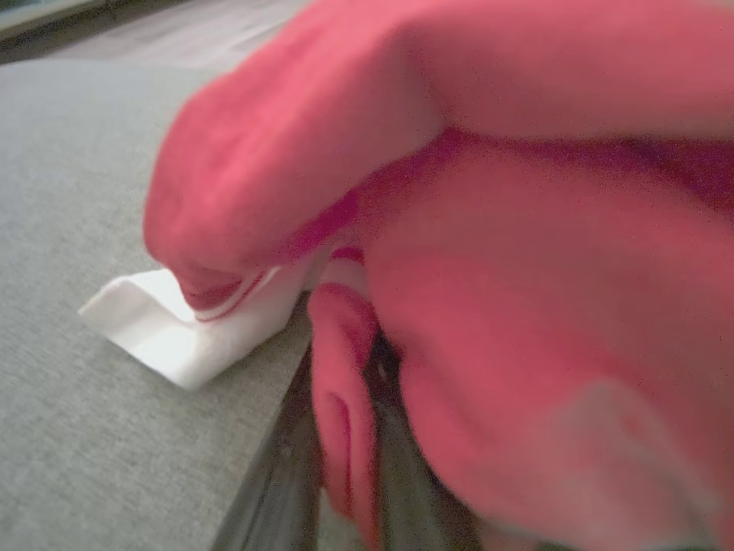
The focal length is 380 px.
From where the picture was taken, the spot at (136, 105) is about 25.4 cm away.
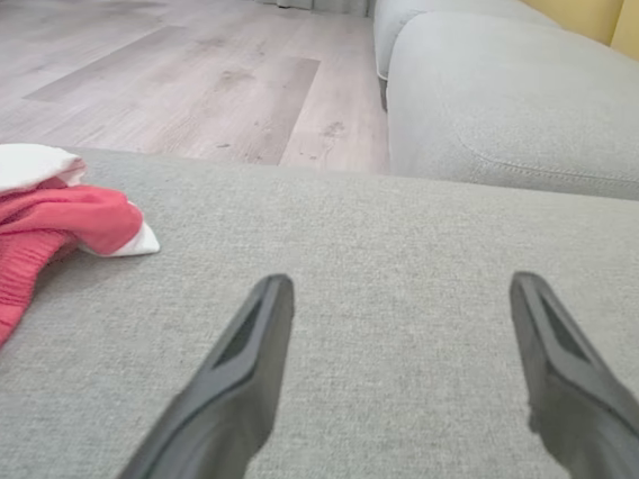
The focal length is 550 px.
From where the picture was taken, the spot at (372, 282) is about 27.8 cm away.
